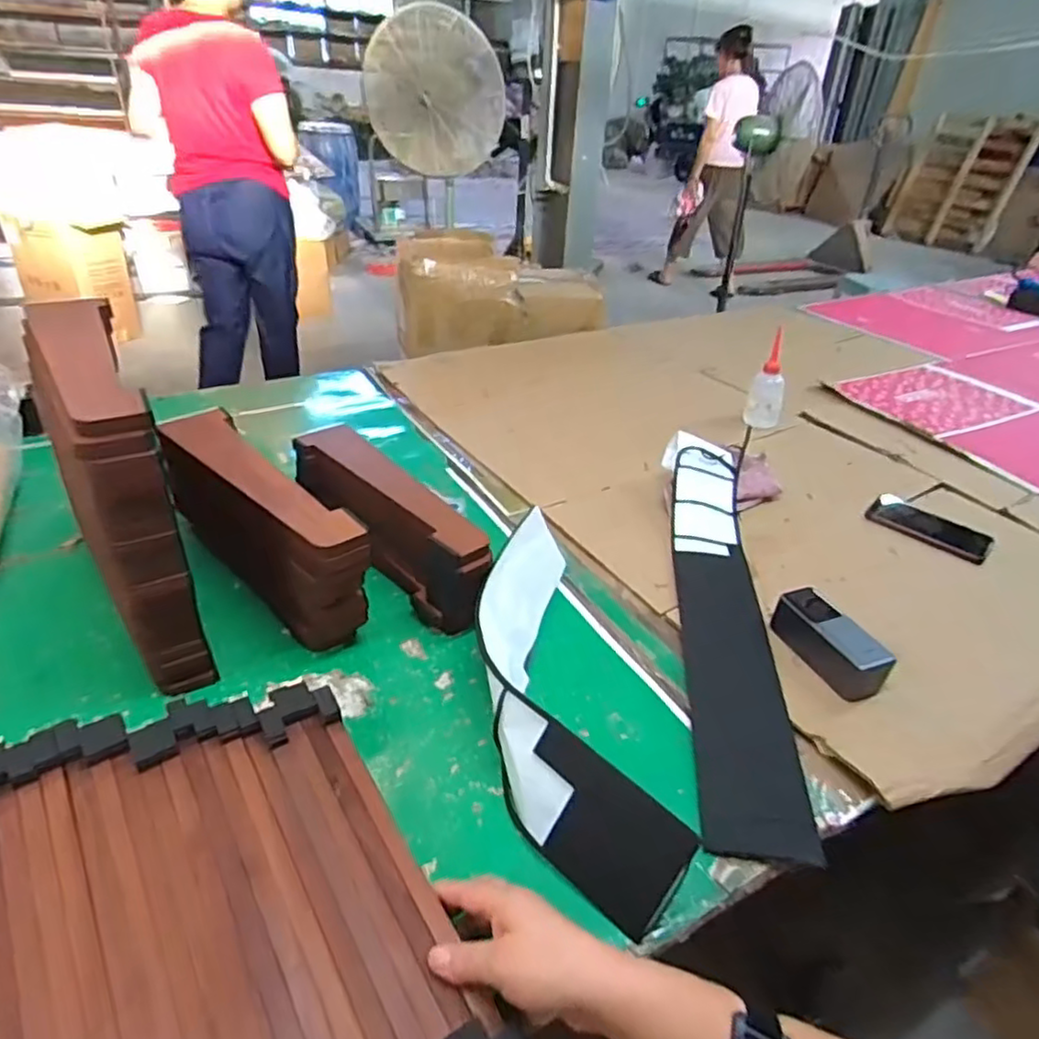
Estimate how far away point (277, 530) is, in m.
0.73
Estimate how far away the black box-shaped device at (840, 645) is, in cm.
75.1
